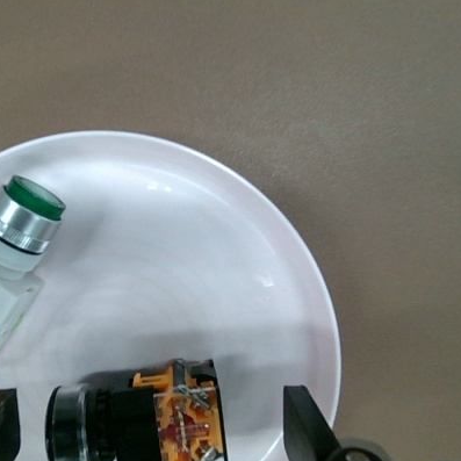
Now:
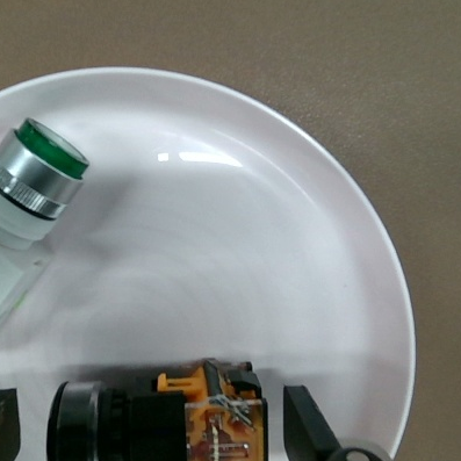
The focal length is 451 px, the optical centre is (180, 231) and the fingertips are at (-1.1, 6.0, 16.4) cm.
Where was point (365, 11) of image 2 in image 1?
[278, 67]
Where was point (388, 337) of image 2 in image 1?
[318, 329]
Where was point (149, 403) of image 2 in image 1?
[126, 396]
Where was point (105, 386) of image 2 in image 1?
[91, 386]
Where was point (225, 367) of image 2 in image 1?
[191, 365]
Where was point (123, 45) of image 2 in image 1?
[87, 110]
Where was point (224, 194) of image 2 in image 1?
[179, 223]
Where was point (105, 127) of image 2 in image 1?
[78, 175]
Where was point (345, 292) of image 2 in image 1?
[283, 295]
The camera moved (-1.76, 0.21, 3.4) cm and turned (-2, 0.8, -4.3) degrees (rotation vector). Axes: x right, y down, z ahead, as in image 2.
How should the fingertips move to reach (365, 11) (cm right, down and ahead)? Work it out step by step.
Match in image 1: (278, 67)
Lens distortion: small
Corrected for the turn = (278, 67) rotated by (2, -0.8, 4.3) degrees = (285, 57)
Disparity in x = 285 − 365 = -80 px
Pixels from centre = 285 − 180 = 105 px
Depth = (focal length × move right − pixels from centre × move ahead) ÷ disparity = (451 × (-1.76) − 105 × 3.4) ÷ (-80) = (-793.76 − 357) ÷ (-80) = -1150.76 ÷ (-80) = 14.4 cm
Right of the camera = (x − centre x) × depth ÷ focal length = (365 − 180) × 14.4 ÷ 451 = 5.9 cm
Down from the camera = (y − centre y) × depth ÷ focal length = (11 − 231) × 14.4 ÷ 451 = -7.0 cm
Offset = (right, down, depth) − fingertips = (5.9, -7.0, 14.4) − (-1.1, 6.0, 16.4) = (7.0, -13.0, -2.0) cm
Would closing now pinch that exact spot? no
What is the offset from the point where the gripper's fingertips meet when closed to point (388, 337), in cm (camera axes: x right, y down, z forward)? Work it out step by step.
Match in image 1: (318, 329)
Lens distortion: small
Corrected for the turn = (318, 329) rotated by (2, -0.8, 4.3) degrees = (303, 322)
Disparity in x = 303 − 388 = -85 px
Pixels from centre = 303 − 180 = 123 px
Depth = (focal length × move right − pixels from centre × move ahead) ÷ disparity = (451 × (-1.76) − 123 × 3.4) ÷ (-85) = (-793.76 − 418.2) ÷ (-85) = -1211.96 ÷ (-85) = 14.3 cm
Right of the camera = (x − centre x) × depth ÷ focal length = (388 − 180) × 14.3 ÷ 451 = 6.6 cm
Down from the camera = (y − centre y) × depth ÷ focal length = (337 − 231) × 14.3 ÷ 451 = 3.4 cm
Offset = (right, down, depth) − fingertips = (6.6, 3.4, 14.3) − (-1.1, 6.0, 16.4) = (7.7, -2.6, -2.1) cm
Would closing now pinch that exact spot? no
